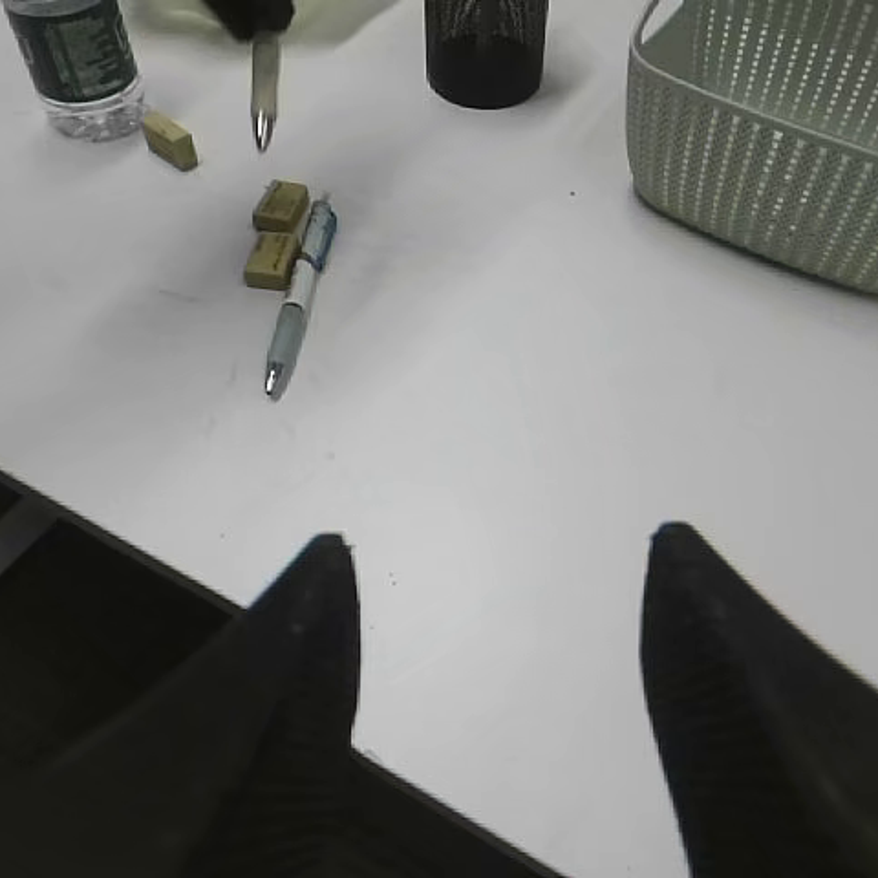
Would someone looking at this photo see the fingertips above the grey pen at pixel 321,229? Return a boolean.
false
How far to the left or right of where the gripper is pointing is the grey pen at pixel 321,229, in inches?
left 3.7 inches
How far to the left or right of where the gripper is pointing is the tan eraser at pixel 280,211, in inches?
left 4.5 inches
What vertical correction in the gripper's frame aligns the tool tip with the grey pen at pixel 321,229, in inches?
down 1.7 inches
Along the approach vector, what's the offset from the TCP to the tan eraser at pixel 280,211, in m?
0.393 meters
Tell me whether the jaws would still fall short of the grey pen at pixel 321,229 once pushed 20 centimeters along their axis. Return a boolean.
true
